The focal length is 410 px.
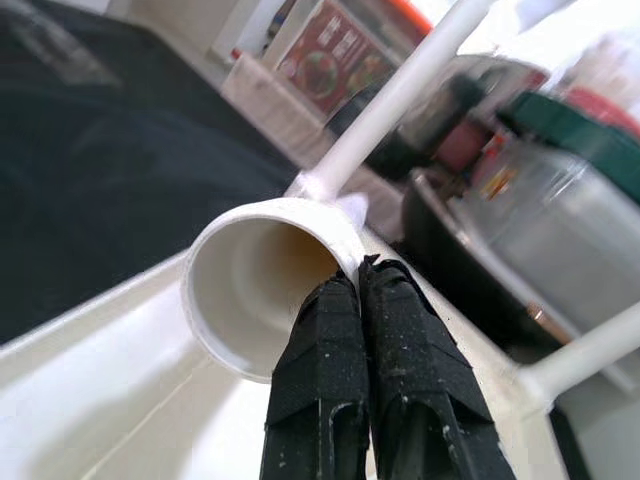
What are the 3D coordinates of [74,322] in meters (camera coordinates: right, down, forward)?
(-0.114, 0.042, 0.190)

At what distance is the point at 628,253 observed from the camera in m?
0.453

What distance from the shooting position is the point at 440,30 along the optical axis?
32.8 cm

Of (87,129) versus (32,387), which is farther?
(87,129)

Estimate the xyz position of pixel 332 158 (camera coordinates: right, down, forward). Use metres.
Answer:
(0.013, -0.072, 0.387)

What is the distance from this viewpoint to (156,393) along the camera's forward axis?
19.0 centimetres

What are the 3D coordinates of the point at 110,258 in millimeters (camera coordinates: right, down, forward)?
(-129, 15, 252)

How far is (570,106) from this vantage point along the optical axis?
19.97 inches

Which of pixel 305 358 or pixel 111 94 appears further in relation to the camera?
pixel 111 94

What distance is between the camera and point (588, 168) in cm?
47.2

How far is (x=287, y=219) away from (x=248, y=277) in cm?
4.7

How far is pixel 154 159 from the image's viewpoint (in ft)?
1.187

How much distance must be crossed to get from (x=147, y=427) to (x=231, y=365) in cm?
9.0

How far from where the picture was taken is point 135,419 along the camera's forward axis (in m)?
0.175

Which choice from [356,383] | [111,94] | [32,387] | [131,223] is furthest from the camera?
[111,94]

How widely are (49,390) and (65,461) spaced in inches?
1.13

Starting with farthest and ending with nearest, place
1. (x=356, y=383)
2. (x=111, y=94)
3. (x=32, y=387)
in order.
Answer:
(x=111, y=94), (x=32, y=387), (x=356, y=383)

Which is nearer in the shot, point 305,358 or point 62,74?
point 305,358

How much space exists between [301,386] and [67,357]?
159 mm

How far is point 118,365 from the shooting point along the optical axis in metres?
0.187

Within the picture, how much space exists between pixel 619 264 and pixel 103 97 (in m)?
0.573

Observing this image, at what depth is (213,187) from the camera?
391mm
